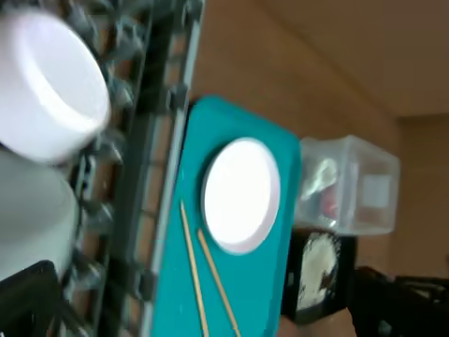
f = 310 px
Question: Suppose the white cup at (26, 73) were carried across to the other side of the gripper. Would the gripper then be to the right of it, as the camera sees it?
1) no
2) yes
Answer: 1) no

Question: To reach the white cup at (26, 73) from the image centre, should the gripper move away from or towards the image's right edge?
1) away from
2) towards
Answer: 1) away from

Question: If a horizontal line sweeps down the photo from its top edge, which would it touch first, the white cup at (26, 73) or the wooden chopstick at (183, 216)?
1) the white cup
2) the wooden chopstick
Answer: 1) the white cup

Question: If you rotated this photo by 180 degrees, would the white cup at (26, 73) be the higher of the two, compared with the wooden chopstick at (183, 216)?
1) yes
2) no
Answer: 2) no

